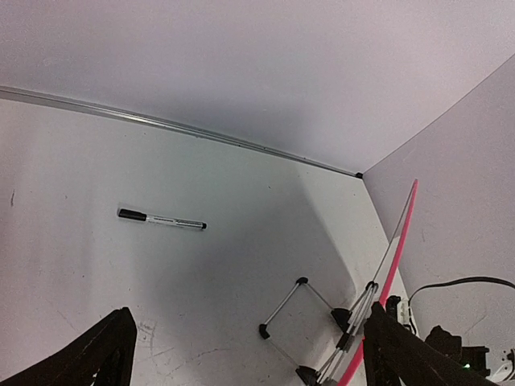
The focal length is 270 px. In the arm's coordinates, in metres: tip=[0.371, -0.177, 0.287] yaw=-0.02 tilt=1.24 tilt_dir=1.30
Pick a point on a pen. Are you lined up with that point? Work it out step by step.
Pen: pixel (161, 219)
Going straight down, the gripper lands at: (119, 352)
Gap right in the image ≈ 0.021 m
Gap up in the image ≈ 0.205 m
Image right, in the arm's axes = (cos(yaw), sin(yaw)) = (cos(-0.02), sin(-0.02)) = (1.000, -0.020)
Image up, in the arm's axes = (-sin(yaw), cos(yaw)) = (0.020, 1.000)
Move = gap right × image right + gap up × image up = 0.021 × (1.000, -0.020) + 0.205 × (0.020, 1.000) = (0.025, 0.205) m
New position = tip + move = (0.371, -0.177) + (0.025, 0.205) = (0.396, 0.028) m
Length of the move = √(0.025² + 0.205²) = 0.207 m
Lined up (within 0.02 m)? 0.207 ≥ 0.02, so no
